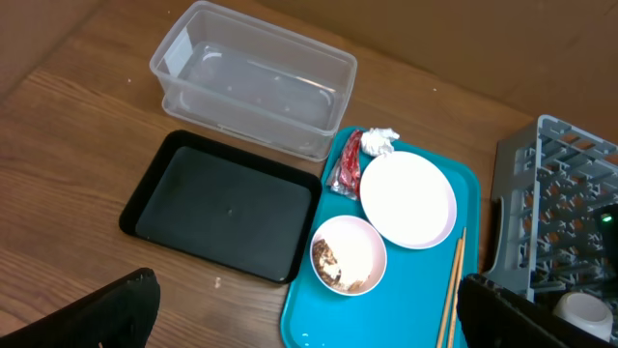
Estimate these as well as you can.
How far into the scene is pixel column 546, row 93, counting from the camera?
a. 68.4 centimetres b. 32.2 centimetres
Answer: a
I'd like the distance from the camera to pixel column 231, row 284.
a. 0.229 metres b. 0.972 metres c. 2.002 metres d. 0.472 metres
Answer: d
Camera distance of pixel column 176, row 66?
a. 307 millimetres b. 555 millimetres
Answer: b
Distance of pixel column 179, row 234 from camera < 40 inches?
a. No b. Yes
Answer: b
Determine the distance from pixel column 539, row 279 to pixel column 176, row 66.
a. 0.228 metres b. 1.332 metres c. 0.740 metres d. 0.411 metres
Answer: c
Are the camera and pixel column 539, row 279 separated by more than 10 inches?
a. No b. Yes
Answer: b
